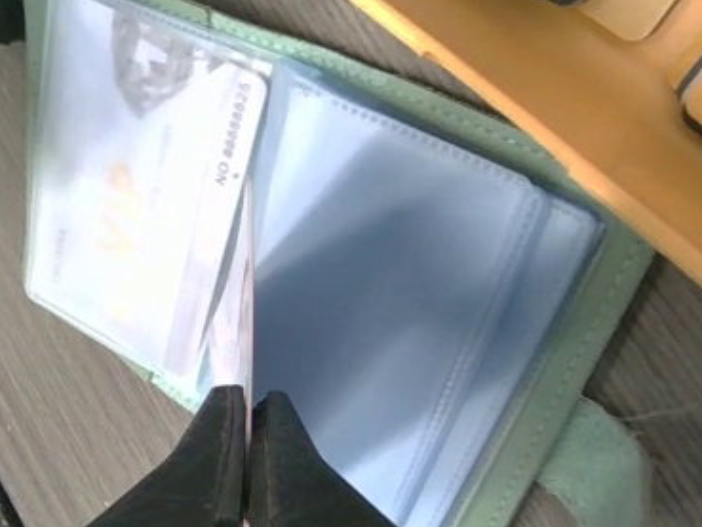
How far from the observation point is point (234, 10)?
18.5 cm

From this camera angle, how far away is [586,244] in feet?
0.484

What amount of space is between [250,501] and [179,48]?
11.8cm

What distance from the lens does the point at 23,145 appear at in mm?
239

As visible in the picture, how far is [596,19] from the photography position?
13.6cm

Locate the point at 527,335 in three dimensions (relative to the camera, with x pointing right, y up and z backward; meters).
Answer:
(0.032, -0.014, -0.157)

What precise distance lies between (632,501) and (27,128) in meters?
0.174

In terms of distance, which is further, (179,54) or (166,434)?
(166,434)

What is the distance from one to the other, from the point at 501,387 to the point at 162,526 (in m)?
0.094

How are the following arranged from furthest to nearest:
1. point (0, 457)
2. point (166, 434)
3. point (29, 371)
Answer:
point (0, 457) → point (29, 371) → point (166, 434)

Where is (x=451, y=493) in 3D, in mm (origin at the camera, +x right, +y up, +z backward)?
(21, -48, -173)

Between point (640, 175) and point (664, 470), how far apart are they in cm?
7.1

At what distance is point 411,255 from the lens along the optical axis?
164 millimetres

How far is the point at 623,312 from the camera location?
0.151 m

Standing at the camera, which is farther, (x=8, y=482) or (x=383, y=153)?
(x=8, y=482)

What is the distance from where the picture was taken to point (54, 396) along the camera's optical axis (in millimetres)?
261

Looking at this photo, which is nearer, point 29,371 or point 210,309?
point 210,309

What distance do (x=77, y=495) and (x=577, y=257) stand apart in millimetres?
194

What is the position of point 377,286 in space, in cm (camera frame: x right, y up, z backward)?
(0.5, -0.5, -16.9)

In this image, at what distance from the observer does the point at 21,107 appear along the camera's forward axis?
23.5 cm

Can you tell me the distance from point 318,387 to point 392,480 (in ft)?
0.085

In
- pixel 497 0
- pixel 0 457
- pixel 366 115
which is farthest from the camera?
pixel 0 457

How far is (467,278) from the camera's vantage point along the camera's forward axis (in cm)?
15.9
